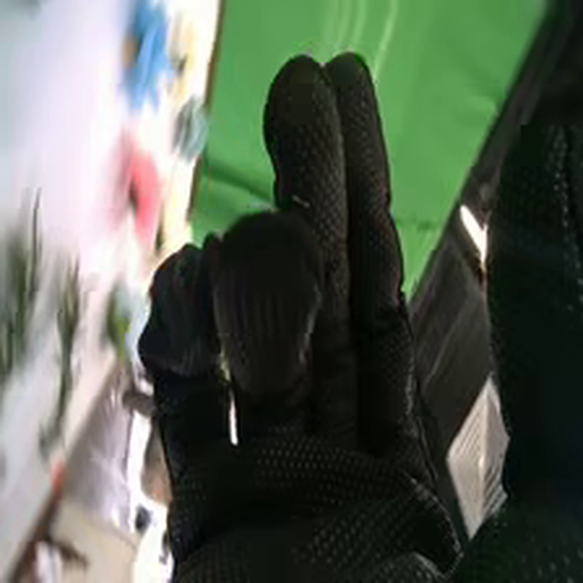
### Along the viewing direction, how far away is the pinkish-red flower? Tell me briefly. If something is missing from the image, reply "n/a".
Approximately 23.8 cm.

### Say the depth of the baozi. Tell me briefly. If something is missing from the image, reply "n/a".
n/a

